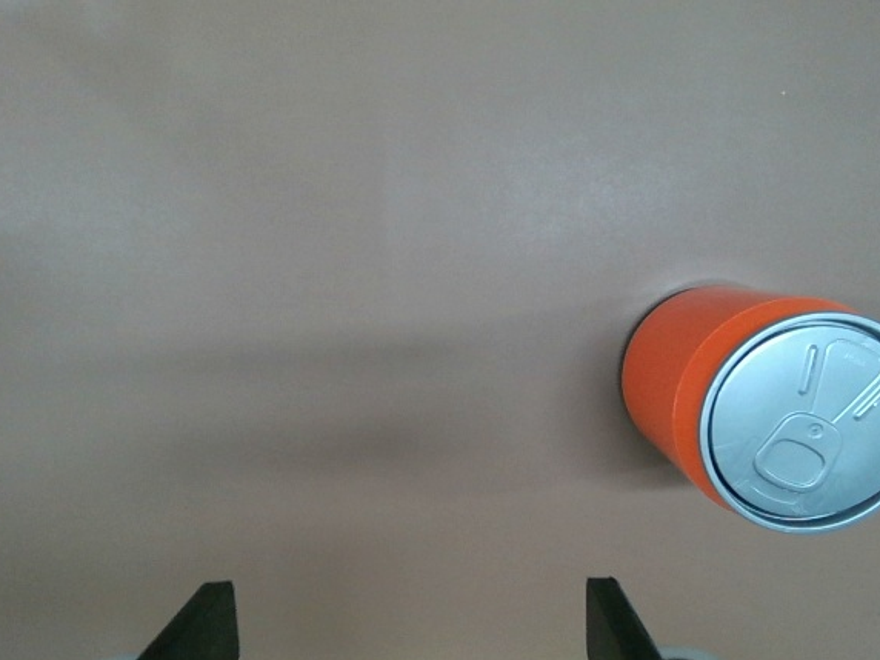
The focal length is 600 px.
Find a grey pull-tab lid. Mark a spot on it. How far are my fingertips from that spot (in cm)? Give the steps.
Where the fingertips would meet: pixel (412, 588), depth ≈ 16.4 cm
Grey pull-tab lid: pixel (819, 411), depth ≈ 42.5 cm
Ahead = object depth − fingertip depth = 42.5 − 16.4 = 26.1 cm
Right of the fingertips ≈ 27.6 cm
Down from the fingertips ≈ -3.1 cm
Straight-line distance = √(ahead² + right² + down²) = √(26.1² + 27.6² + (-3.1)²) = 38.1 cm
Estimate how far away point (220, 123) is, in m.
0.59
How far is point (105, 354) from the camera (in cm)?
64.8
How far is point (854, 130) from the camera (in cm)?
56.8
